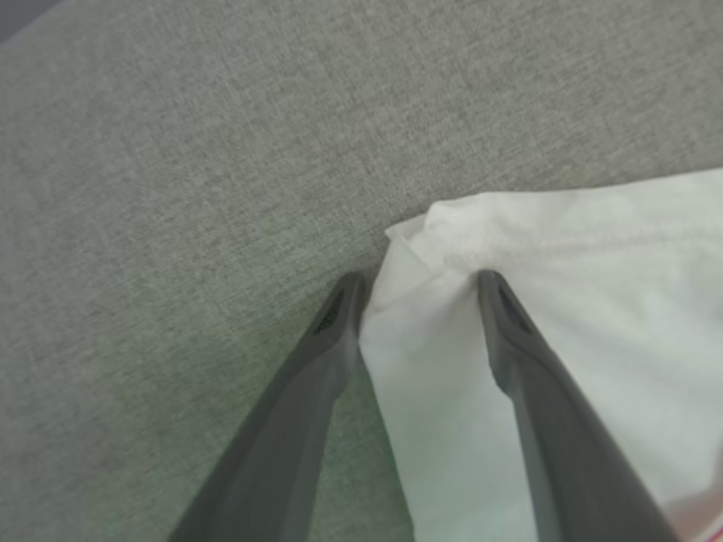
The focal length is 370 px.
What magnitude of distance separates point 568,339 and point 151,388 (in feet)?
0.361

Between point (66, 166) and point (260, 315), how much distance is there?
0.203 ft

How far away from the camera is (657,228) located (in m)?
0.083

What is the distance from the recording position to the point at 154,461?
10.4 cm

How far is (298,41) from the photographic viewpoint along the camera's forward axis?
88 millimetres

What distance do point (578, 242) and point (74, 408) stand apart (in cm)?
13.8

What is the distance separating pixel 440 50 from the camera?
0.083 m

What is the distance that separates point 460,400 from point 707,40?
111 mm

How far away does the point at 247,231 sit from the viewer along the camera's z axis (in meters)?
0.093

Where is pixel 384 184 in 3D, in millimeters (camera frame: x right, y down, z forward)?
(6, -21, 88)

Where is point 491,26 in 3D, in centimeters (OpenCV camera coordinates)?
(3.1, -5.8, 8.1)

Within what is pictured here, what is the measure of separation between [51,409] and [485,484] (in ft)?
0.390

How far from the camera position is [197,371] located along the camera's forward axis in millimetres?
99

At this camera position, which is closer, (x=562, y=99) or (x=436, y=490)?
(x=562, y=99)

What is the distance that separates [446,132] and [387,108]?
1.5 centimetres

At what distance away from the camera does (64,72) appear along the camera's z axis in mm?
98

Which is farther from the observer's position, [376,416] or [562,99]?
[376,416]

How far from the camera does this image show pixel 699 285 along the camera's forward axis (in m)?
0.084

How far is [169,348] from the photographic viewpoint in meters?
0.099

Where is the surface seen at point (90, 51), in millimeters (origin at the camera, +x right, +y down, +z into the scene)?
(-69, -56, 97)
